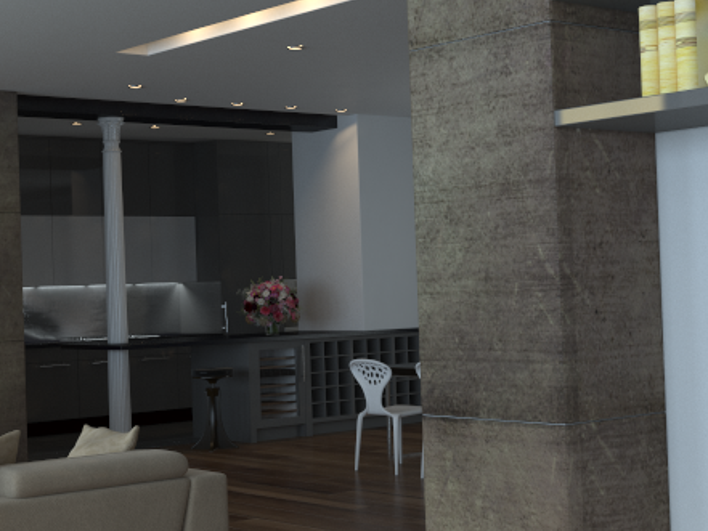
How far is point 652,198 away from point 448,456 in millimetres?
875

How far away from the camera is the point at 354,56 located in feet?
33.3

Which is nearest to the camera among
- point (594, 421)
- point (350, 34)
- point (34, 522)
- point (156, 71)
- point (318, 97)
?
point (594, 421)

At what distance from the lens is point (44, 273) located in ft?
46.7

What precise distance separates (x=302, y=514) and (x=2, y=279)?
3.70 metres

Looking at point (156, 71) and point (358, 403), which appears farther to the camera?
point (358, 403)

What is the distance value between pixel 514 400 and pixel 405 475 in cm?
662

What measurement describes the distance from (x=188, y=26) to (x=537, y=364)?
18.3 feet

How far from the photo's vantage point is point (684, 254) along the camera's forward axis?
12.4ft

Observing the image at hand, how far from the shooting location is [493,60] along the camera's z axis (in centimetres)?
371

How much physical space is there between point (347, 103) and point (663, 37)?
30.9 feet

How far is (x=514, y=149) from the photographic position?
366 centimetres

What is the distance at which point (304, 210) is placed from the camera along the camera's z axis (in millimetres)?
14137

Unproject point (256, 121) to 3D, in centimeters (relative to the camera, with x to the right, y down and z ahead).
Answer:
(-90, -133, 1308)

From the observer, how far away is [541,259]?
3599mm

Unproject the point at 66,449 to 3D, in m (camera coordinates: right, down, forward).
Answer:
(-2.54, 1.63, 12.48)

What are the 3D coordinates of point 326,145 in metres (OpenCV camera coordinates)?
(-0.27, -1.17, 13.86)

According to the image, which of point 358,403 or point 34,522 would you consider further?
point 358,403

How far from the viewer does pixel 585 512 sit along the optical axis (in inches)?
141

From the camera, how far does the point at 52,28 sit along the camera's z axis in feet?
28.1

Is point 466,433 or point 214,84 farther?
point 214,84

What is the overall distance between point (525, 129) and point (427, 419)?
2.78 ft

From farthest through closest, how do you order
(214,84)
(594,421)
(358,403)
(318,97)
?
(358,403)
(318,97)
(214,84)
(594,421)
